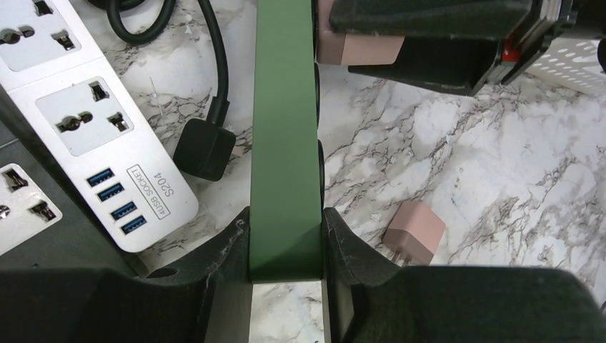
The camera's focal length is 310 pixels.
(1) From this vantage point, how far off is the surface at (46,193)?
Options: 66 millimetres | 100 millimetres | 230 millimetres | 152 millimetres
Solution: 152 millimetres
(2) Which of these is closer to the viewer: the surface at (86,167) or the surface at (174,126)?
Options: the surface at (86,167) | the surface at (174,126)
Solution: the surface at (86,167)
(3) How far away from the viewer does the surface at (462,153) sit?
Options: 520 millimetres | 818 millimetres | 330 millimetres
Solution: 330 millimetres
